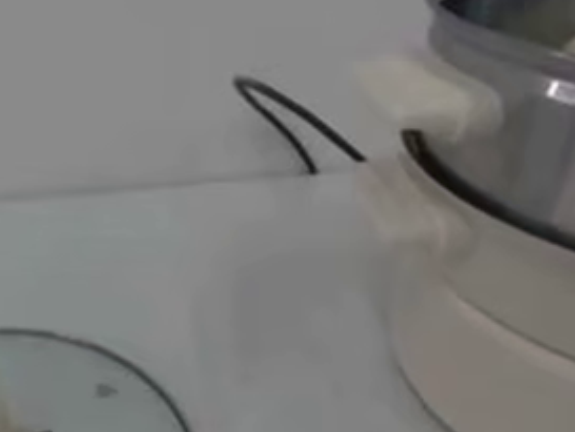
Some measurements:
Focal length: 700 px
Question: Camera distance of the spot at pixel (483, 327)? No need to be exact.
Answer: 37 centimeters.

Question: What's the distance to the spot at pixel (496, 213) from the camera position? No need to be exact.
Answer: 34 centimeters.

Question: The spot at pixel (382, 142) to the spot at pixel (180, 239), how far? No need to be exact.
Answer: 24 centimeters.

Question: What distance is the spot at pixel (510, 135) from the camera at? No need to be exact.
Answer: 32 centimeters.

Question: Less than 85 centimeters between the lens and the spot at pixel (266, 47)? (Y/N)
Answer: Y.

